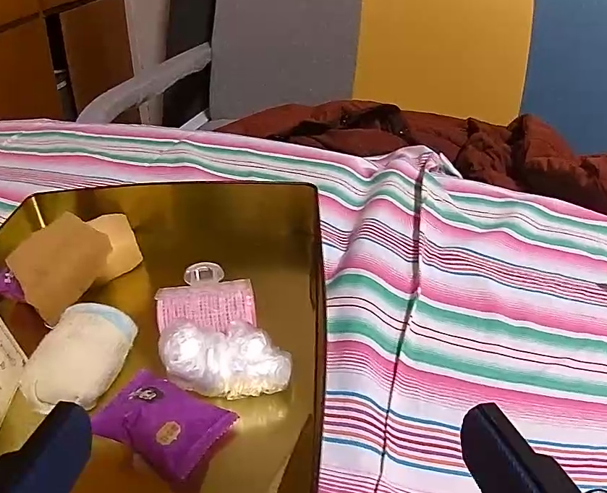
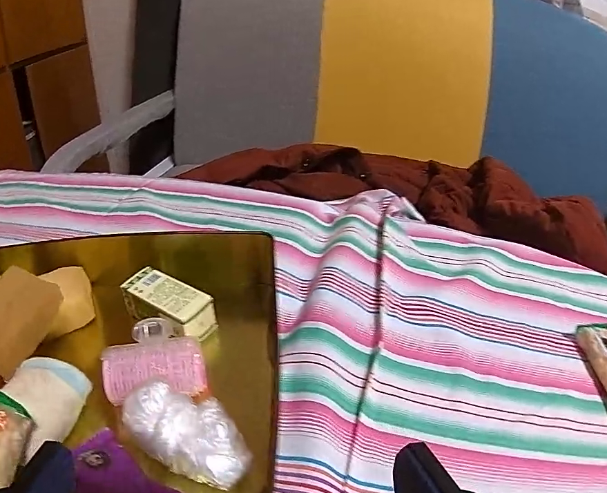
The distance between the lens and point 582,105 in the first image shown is 32.6 in.
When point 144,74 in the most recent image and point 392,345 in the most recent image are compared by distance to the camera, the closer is point 392,345 in the most recent image.
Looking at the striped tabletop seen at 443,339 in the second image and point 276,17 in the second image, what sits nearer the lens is the striped tabletop seen at 443,339 in the second image.
